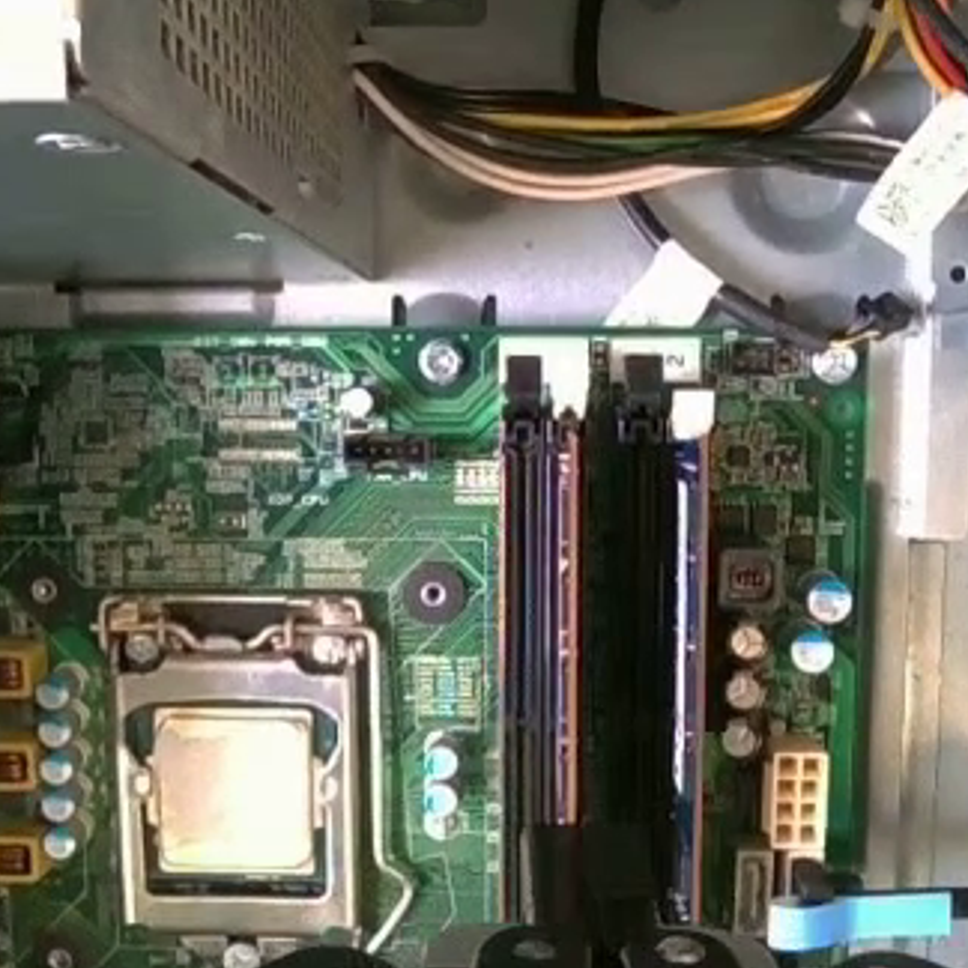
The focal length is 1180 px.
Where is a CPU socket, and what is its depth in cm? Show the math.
Location: (243, 694)
Endpoints: (240, 599), (240, 933)
Span in the image = 933 - 599 = 334 px
Actual span ~ 6.5 cm
Depth = focal length * actual span / span in the image = 1180 * 6.5 / 334 = 23.0 cm
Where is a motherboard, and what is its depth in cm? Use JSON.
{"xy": [132, 664], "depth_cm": 22.6}
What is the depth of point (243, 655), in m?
0.222
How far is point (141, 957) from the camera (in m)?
0.234
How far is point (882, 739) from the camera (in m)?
0.237
